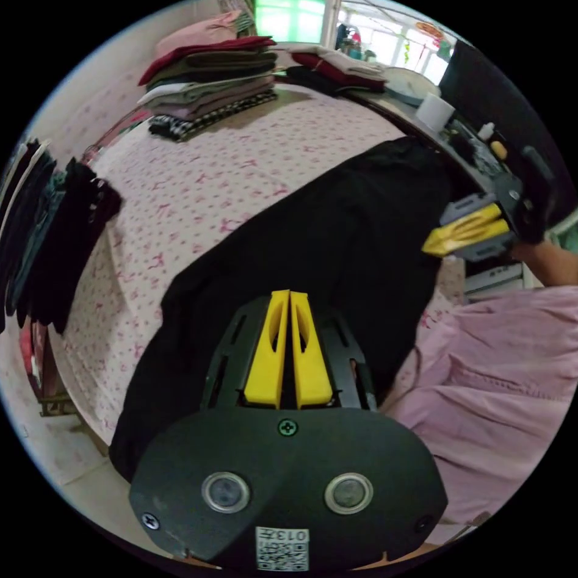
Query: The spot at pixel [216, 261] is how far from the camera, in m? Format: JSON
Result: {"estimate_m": 0.240}
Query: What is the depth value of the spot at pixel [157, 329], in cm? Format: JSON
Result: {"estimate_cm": 23.4}
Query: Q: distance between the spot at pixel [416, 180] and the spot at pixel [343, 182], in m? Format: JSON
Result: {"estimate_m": 0.225}
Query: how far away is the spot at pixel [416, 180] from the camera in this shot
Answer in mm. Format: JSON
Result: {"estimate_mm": 311}
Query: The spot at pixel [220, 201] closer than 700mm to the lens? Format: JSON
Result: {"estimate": true}
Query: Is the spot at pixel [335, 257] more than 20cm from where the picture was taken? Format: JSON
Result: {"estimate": true}
